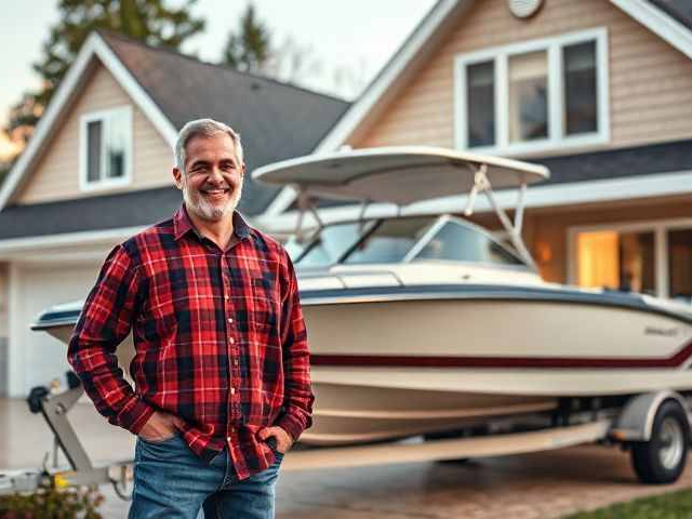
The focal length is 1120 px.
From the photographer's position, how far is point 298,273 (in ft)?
25.8

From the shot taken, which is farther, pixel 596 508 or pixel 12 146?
pixel 12 146

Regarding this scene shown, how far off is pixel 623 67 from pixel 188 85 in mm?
8715

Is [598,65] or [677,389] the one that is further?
[598,65]

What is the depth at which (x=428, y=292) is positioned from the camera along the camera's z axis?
24.4ft

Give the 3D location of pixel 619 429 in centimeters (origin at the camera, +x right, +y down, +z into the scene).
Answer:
(228, 142, 931)

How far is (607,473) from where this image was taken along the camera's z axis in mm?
10281

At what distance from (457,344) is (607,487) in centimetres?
257

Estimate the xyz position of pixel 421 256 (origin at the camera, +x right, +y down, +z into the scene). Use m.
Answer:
(0.55, -0.02, 8.17)

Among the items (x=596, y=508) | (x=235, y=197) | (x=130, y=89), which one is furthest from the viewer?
(x=130, y=89)

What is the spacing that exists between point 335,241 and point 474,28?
671 cm

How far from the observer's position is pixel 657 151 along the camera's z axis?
41.1 feet

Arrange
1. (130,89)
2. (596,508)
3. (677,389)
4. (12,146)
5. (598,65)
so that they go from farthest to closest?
(12,146) > (130,89) > (598,65) > (677,389) > (596,508)

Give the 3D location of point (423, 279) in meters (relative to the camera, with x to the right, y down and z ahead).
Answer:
(0.54, 0.14, 7.73)

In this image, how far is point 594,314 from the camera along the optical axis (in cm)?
875

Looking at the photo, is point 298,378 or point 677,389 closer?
point 298,378

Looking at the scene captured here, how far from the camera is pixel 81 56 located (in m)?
19.0

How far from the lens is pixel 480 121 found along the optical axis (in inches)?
567

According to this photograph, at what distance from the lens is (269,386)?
3.69m

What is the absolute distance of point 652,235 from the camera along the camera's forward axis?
43.7 feet

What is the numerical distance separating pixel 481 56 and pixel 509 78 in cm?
48

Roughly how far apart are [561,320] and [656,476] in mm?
1865

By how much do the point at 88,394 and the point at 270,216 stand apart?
36.8 feet
